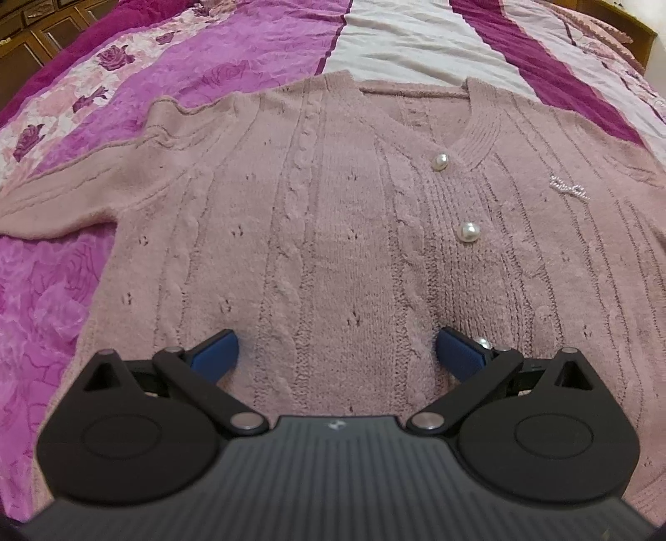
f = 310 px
The vector from the surface at [315, 216] to the surface at [393, 28] has a length of 502 mm.
The vector from the surface at [418, 321] to the surface at [341, 358] has a length of 42 mm.
The vector from the surface at [115, 379] to the surface at [329, 122] has a length of 247 mm.
The camera sees the surface at [341, 358] at a depth of 143 mm.
As far as I can tell, the surface at [315, 216] is 187 mm from the camera.
